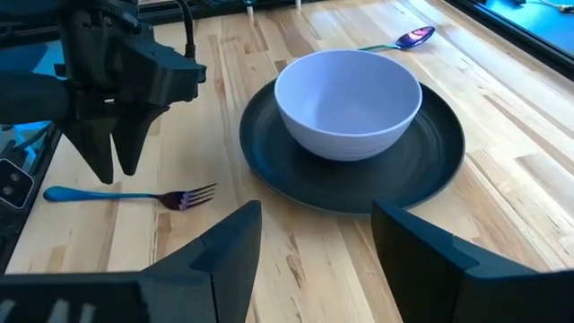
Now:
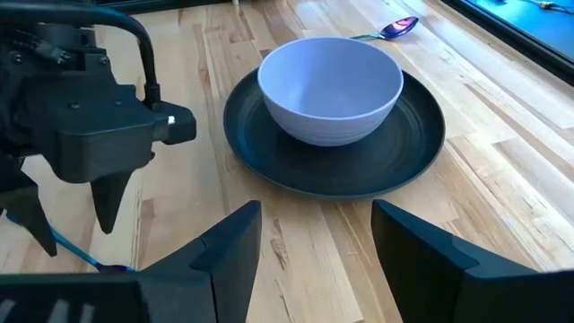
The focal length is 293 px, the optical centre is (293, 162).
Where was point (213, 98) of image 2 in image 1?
[228, 109]
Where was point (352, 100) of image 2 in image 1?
[369, 114]
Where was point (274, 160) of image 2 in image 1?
[290, 174]
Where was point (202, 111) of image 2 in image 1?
[217, 123]
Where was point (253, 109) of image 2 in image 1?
[268, 121]
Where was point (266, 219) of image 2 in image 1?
[282, 234]
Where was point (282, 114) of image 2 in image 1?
[298, 129]
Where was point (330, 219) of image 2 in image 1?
[347, 236]
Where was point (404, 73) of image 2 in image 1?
[421, 85]
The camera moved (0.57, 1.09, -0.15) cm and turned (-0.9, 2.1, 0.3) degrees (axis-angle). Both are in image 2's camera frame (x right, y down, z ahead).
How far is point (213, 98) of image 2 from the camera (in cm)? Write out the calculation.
Same point in image 1: (228, 109)
Lens distortion: small
Without the rotation = (228, 109) rotated by (0.9, -2.1, -0.3) degrees = (216, 104)
Parallax in y = 104 - 98 = 6 px, too small to triangulate
Depth by eye ≈ 42.3 cm
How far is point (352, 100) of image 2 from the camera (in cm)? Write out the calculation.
Same point in image 1: (369, 114)
Lens distortion: small
Without the rotation = (369, 114) rotated by (0.9, -2.1, -0.3) degrees = (358, 109)
Parallax in y = 109 - 100 = 9 px, too small to triangulate
Depth by eye ≈ 36.7 cm
